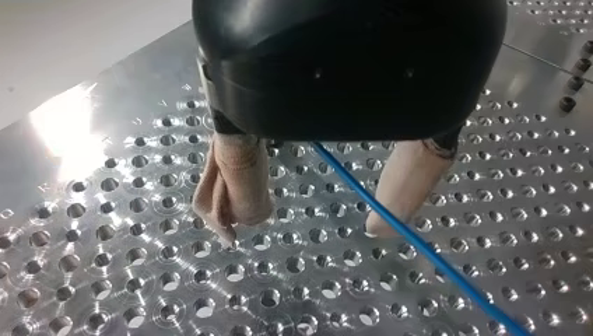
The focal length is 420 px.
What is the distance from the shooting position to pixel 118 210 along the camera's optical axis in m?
0.208

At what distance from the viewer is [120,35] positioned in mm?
292

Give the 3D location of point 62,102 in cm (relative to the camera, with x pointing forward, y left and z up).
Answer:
(24.7, 13.9, 4.5)

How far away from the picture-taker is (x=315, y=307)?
0.620 feet

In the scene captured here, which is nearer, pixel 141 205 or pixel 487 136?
pixel 141 205

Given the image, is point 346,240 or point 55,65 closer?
point 346,240

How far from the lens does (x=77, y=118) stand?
9.52 inches

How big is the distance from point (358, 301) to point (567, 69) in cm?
26.2

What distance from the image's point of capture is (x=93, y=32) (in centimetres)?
29.1

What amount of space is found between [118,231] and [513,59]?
30.2 centimetres

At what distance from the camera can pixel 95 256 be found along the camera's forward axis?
193mm

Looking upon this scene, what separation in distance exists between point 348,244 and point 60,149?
0.525 feet

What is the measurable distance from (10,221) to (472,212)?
0.231 metres

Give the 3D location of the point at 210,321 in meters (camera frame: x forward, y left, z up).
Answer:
(0.180, 0.038, -0.059)

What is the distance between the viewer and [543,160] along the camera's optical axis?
262 millimetres

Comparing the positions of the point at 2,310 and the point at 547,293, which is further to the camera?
the point at 547,293

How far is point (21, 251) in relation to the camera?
0.624ft
